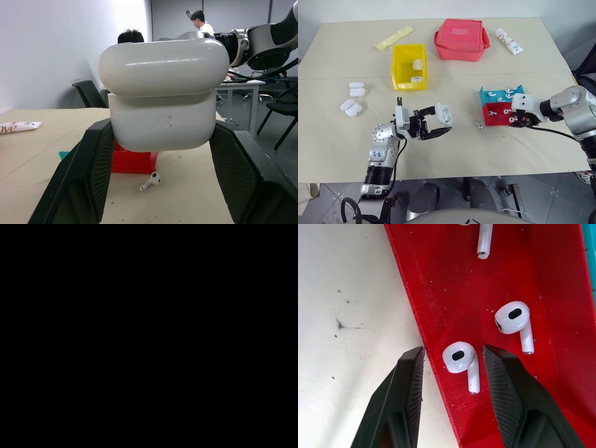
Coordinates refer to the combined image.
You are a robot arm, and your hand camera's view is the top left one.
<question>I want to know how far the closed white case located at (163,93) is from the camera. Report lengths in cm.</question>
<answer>About 7.4 cm</answer>
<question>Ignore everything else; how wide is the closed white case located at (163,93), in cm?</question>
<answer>About 5.0 cm</answer>
